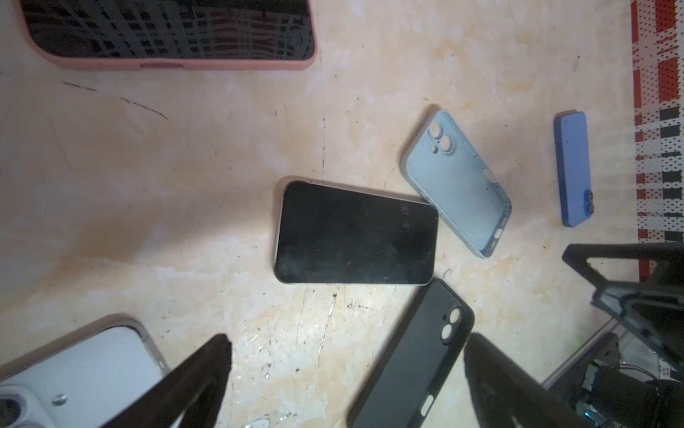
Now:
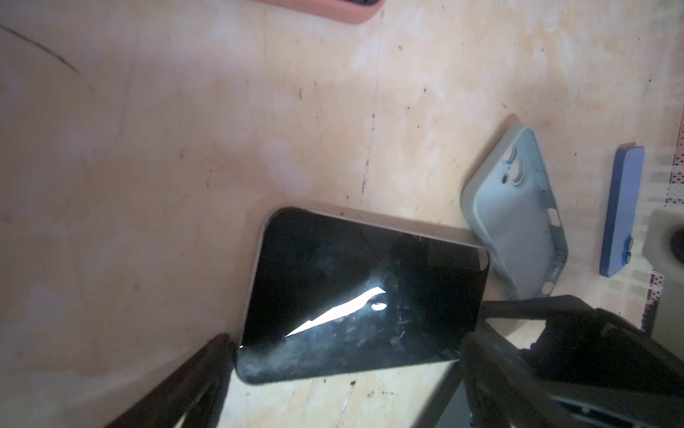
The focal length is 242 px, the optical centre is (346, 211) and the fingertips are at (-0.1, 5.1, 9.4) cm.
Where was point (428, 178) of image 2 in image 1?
[371, 154]
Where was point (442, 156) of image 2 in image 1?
[379, 138]
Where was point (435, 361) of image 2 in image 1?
[403, 283]
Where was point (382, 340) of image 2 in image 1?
[362, 263]
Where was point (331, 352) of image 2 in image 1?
[329, 268]
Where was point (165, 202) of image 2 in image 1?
[209, 178]
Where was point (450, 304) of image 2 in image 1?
[411, 244]
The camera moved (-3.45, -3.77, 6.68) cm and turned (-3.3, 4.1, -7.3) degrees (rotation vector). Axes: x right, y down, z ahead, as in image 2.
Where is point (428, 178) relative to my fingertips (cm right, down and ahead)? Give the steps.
In image 1: (371, 154)
Lens distortion: small
With the camera's turn undone = (371, 154) rotated by (3.3, -4.1, 7.3) degrees = (362, 142)
Disparity in x = 362 − 428 = -66 px
Pixels from centre = 362 − 346 = 16 px
Depth = (focal length × move right − pixels from centre × move ahead) / disparity = (242 × (-3.45) − 16 × 6.68) / (-66) = (-834.9 − 106.88) / (-66) = -941.78 / (-66) = 14.3 cm
Right of the camera ≈ 4.9 cm
Down from the camera ≈ -1.8 cm
From the fingertips = (right, down, depth) − fingertips = (4.9, -1.8, 14.3) − (-0.1, 5.1, 9.4) = (5.0, -6.9, 4.9) cm
Between the fingers? no
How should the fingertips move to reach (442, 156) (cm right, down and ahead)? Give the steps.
In image 1: (379, 138)
Lens distortion: small
With the camera's turn undone = (379, 138) rotated by (3.3, -4.1, 7.3) degrees = (372, 127)
Disparity in x = 372 − 442 = -70 px
Pixels from centre = 372 − 346 = 26 px
Depth = (focal length × move right − pixels from centre × move ahead) / disparity = (242 × (-3.45) − 26 × 6.68) / (-70) = (-834.9 − 173.68) / (-70) = -1008.58 / (-70) = 14.4 cm
Right of the camera ≈ 5.7 cm
Down from the camera ≈ -3.1 cm
From the fingertips = (right, down, depth) − fingertips = (5.7, -3.1, 14.4) − (-0.1, 5.1, 9.4) = (5.8, -8.2, 5.0) cm
Between the fingers? no
